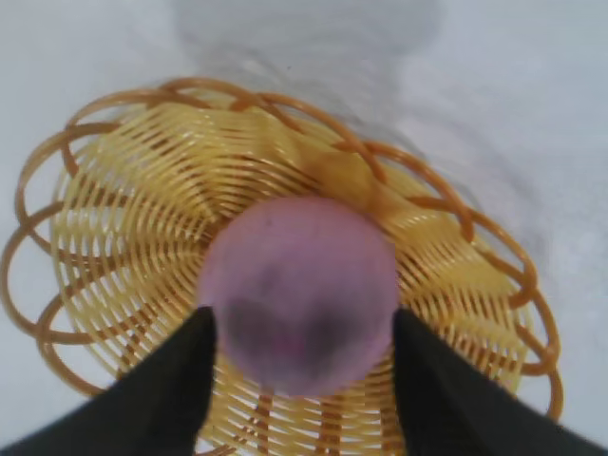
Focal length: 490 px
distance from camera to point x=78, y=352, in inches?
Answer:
Approximately 8.0 inches.
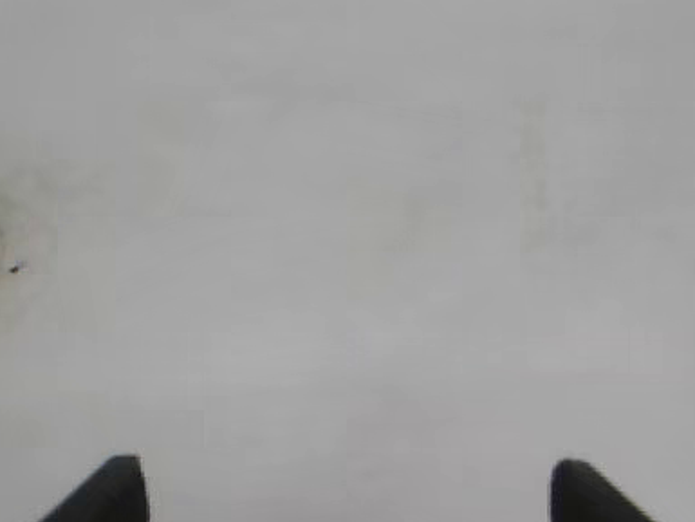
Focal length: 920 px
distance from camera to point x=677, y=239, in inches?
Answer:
Approximately 17.9 inches.
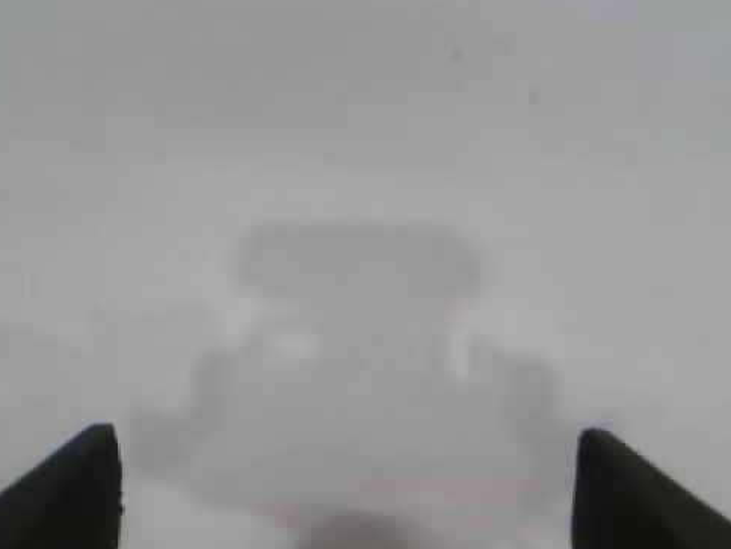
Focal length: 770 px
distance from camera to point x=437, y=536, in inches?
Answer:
Approximately 9.7 inches.
